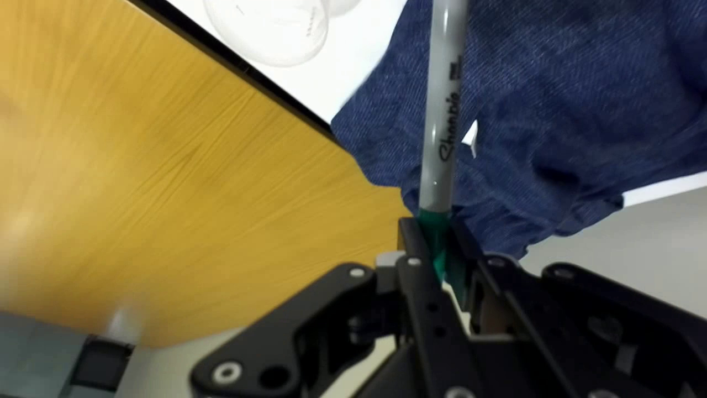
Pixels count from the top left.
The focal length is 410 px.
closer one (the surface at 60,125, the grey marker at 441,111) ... the grey marker at 441,111
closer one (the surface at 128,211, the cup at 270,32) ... the cup at 270,32
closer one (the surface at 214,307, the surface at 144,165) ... the surface at 144,165
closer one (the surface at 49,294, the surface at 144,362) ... the surface at 49,294
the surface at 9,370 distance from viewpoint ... 326.1 centimetres
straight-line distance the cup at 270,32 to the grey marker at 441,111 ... 22.7 centimetres
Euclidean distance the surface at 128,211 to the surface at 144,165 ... 21.5 centimetres
